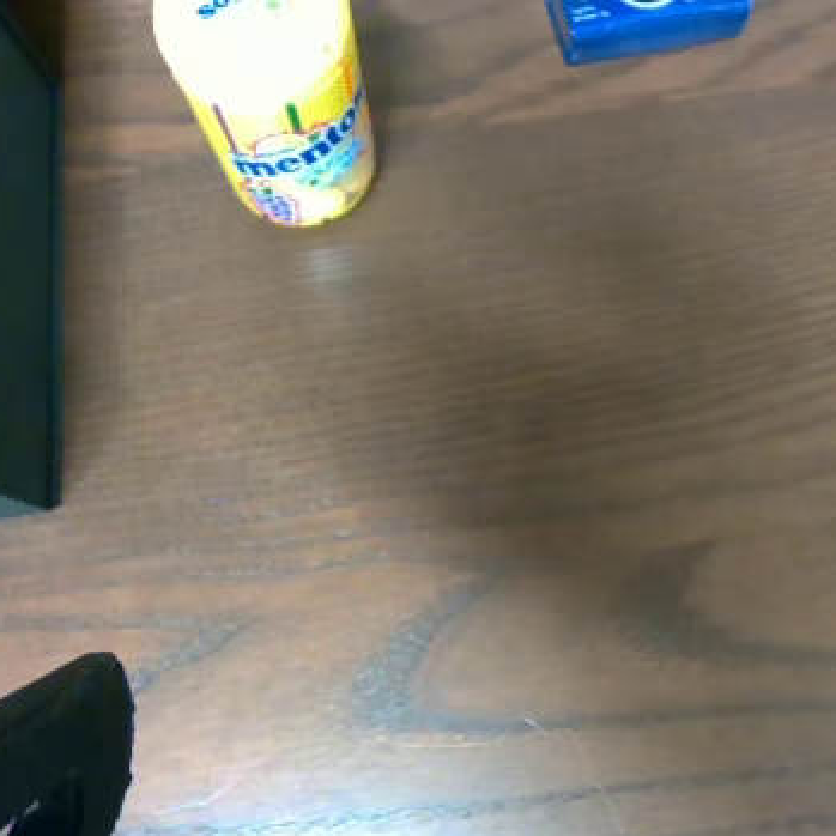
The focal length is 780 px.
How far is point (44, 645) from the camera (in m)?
0.25
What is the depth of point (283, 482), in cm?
27.1
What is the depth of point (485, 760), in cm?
24.7
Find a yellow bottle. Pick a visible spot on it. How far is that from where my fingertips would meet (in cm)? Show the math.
Where the fingertips would meet: pixel (496, 712), depth ≈ 9.5 cm
Yellow bottle: pixel (262, 63), depth ≈ 21.9 cm
Ahead = object depth - fingertip depth = 21.9 - 9.5 = 12.4 cm
Right of the fingertips ≈ -6.7 cm
Down from the fingertips ≈ -13.8 cm
Straight-line distance = √(ahead² + right² + down²) = √(12.4² + (-6.7)² + (-13.8)²) = 19.7 cm
